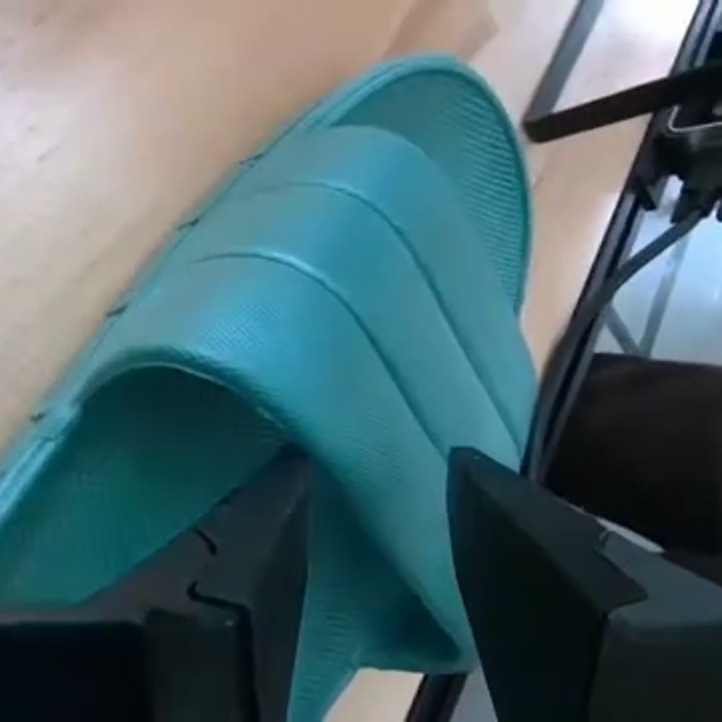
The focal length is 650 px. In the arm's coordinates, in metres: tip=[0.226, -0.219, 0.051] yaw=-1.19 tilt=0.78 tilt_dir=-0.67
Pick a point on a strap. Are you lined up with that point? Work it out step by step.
Strap: at (347, 329)
Spot straight below the gripper: (391, 480)
Offset right in the picture ≈ -0.007 m
Offset up in the picture ≈ 0.025 m
Picture right, in the arm's axes = (cos(yaw), sin(yaw)) = (cos(-1.19), sin(-1.19)) = (0.372, -0.928)
Picture up, in the arm's axes = (-sin(yaw), cos(yaw)) = (0.928, 0.372)
Move = offset right × picture right + offset up × picture up = -0.007 × (0.372, -0.928) + 0.025 × (0.928, 0.372) = (0.021, 0.016) m
New position = tip + move = (0.226, -0.219) + (0.021, 0.016) = (0.247, -0.203) m
Length of the move = √(0.021² + 0.016²) = 0.026 m
Lined up (within 0.02 m)? 0.026 ≥ 0.02, so no
